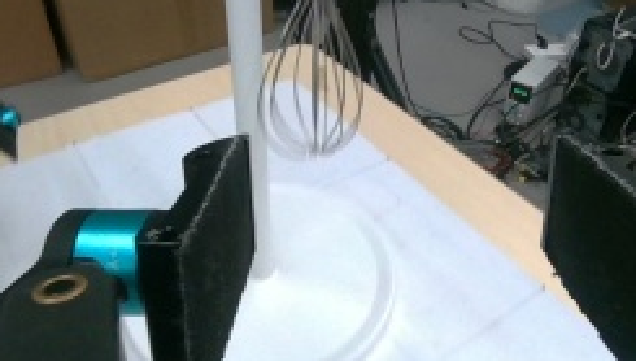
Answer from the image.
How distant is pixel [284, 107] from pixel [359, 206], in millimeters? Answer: Roughly 187 millimeters.
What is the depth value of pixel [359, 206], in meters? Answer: That's 0.511 meters.
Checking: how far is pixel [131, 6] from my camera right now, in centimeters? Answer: Roughly 179.2 centimeters from the viewpoint.
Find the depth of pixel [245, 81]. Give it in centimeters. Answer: Looks like 32.9 centimeters.
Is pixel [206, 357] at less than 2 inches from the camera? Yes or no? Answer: No
